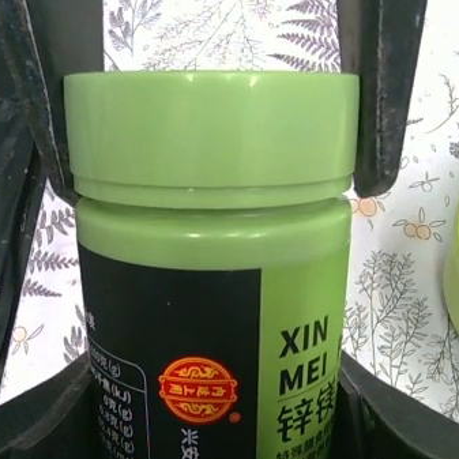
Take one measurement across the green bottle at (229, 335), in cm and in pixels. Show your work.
Actual size ≈ 4.4 cm
Edge pixels: (89, 335), (341, 335)
Size in the image = 341 - 89 = 252 px
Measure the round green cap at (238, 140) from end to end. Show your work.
Actual size ≈ 4.5 cm
Edge pixels: (68, 140), (356, 140)
Size in the image = 356 - 68 = 288 px
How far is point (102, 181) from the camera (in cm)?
7.9
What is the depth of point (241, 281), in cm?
7.8
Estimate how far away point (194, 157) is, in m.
0.071
